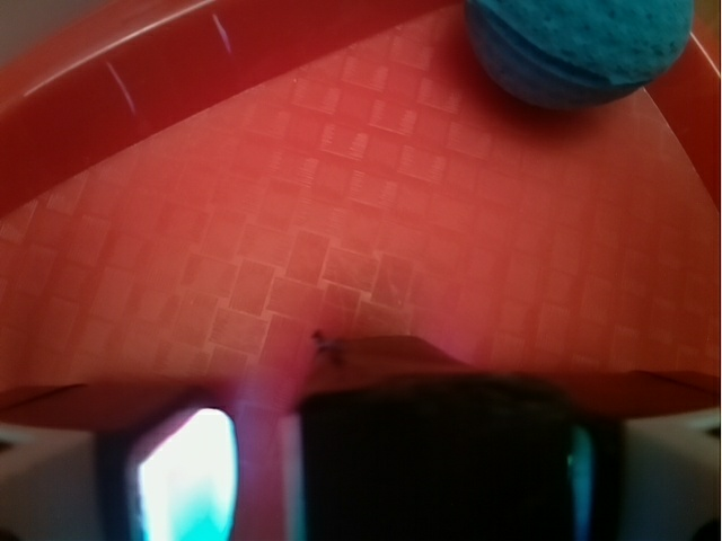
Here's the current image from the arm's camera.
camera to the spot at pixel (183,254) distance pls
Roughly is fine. About 71 mm
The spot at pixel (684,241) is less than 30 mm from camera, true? No
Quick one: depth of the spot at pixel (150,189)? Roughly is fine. About 72 mm
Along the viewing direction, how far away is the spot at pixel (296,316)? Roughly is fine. About 71 mm
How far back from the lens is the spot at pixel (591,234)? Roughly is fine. About 77 mm
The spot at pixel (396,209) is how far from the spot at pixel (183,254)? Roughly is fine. About 43 mm
